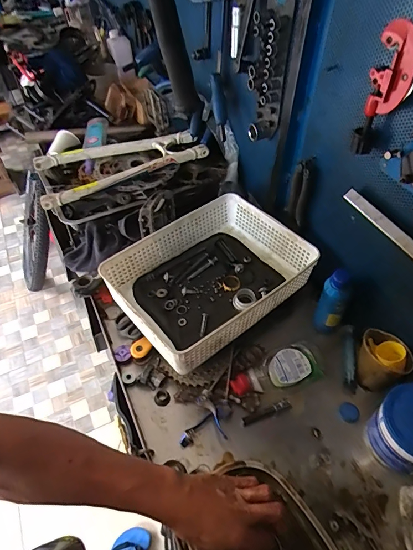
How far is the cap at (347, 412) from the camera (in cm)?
59.6
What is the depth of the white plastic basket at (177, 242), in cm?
68.3
